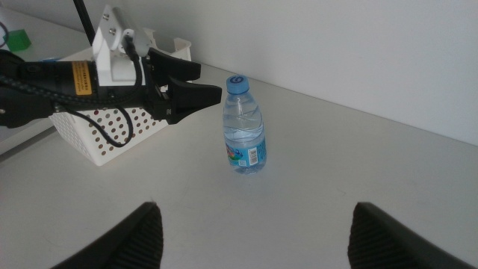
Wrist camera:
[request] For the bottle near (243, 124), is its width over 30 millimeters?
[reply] Yes.
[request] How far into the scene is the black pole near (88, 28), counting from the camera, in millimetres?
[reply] 779
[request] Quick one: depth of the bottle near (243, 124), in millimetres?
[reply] 492
